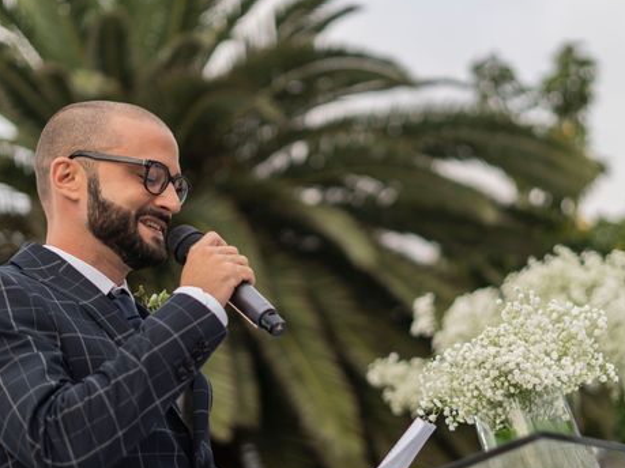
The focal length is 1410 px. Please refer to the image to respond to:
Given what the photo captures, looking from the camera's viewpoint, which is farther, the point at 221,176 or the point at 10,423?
the point at 221,176

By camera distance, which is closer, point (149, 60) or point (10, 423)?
point (10, 423)

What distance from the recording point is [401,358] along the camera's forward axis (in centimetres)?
1070

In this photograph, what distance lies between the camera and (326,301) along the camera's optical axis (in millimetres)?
10679

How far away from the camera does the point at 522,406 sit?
3.00m

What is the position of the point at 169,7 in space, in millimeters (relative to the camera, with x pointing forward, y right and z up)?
(11842, -1189, 1887)

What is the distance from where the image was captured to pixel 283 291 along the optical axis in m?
10.2

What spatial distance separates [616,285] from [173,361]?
5568mm

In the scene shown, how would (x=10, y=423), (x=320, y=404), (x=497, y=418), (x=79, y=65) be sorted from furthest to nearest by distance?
(x=79, y=65)
(x=320, y=404)
(x=497, y=418)
(x=10, y=423)

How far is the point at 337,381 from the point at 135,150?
7.09m

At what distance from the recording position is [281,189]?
10800 millimetres

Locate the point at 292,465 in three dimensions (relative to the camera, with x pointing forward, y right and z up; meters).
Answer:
(10.09, -0.15, -1.66)

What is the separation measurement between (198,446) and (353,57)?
9.05 m

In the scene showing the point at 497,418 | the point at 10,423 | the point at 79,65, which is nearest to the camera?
the point at 10,423

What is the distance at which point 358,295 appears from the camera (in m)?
11.4

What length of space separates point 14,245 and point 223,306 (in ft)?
28.8

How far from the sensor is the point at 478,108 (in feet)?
37.6

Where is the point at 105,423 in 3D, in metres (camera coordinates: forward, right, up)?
(2.12, -0.31, -0.29)

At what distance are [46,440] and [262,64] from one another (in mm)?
8707

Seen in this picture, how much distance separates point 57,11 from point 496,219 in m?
3.87

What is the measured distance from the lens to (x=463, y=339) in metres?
7.31

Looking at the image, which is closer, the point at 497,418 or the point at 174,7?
the point at 497,418

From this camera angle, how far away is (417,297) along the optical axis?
34.9ft
